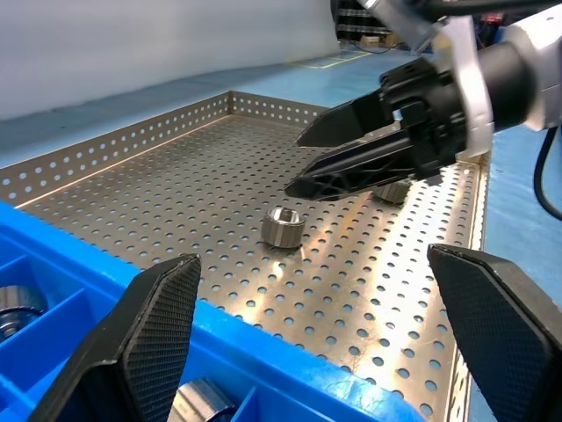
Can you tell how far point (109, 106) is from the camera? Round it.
58 centimeters.
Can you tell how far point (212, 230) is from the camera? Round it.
31 centimeters.
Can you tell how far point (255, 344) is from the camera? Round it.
14 centimeters.
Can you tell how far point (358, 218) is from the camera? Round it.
33 centimeters.
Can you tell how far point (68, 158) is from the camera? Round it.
36 centimeters.
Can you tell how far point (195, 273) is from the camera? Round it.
10 centimeters.
